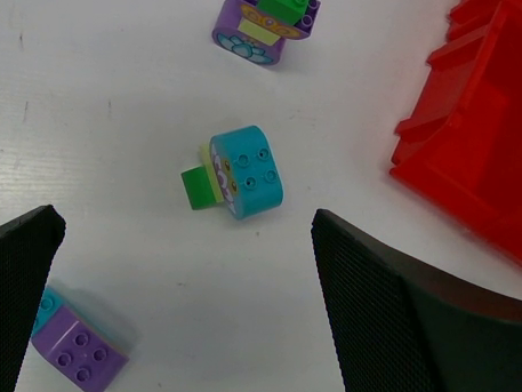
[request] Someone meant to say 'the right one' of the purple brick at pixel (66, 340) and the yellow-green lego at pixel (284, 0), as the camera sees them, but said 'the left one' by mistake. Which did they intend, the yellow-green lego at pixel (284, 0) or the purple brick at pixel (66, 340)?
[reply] the yellow-green lego
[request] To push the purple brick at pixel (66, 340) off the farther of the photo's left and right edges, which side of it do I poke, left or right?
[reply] left
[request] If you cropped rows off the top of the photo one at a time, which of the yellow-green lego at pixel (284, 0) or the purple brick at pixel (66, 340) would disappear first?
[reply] the yellow-green lego
